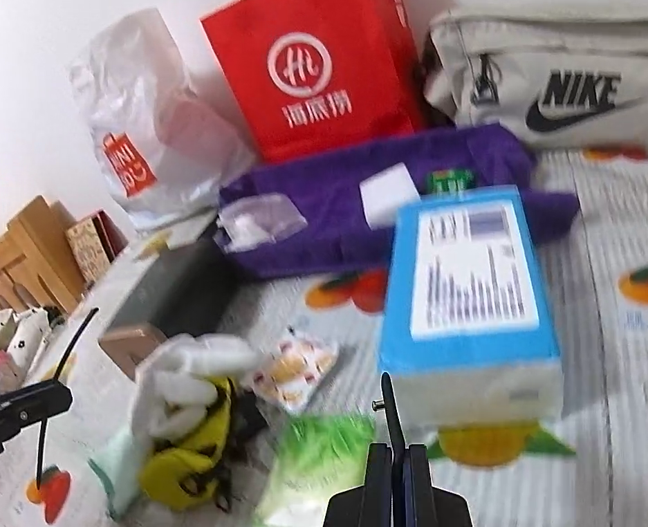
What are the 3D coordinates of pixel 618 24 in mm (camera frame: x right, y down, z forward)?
(300, -291, 337)

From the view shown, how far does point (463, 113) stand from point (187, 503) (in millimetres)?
475

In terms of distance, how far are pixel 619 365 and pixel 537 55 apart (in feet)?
1.15

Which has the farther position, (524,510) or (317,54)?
(317,54)

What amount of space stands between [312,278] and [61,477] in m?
0.30

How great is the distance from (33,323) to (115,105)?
993 mm

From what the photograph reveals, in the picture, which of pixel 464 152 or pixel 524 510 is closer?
pixel 524 510

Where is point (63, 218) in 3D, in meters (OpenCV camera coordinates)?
(-0.703, -0.154, 0.991)

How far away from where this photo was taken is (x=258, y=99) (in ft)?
1.80

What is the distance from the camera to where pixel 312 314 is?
0.34m

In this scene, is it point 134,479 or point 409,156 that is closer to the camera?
point 134,479

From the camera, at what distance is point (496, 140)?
0.40 m

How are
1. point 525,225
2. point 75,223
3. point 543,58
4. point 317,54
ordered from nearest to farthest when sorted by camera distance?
point 525,225 → point 543,58 → point 317,54 → point 75,223

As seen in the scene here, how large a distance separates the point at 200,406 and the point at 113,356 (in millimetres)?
133

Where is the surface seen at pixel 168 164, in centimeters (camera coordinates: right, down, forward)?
(-21.9, -14.5, 56.2)

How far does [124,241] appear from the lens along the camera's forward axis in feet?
3.25

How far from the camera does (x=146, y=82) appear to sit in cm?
50.7

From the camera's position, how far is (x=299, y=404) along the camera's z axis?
0.27m

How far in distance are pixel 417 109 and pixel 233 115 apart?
312mm

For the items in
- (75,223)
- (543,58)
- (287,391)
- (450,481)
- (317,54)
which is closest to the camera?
(450,481)

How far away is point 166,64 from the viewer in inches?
20.31

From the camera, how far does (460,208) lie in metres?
0.28

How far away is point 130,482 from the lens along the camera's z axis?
247mm
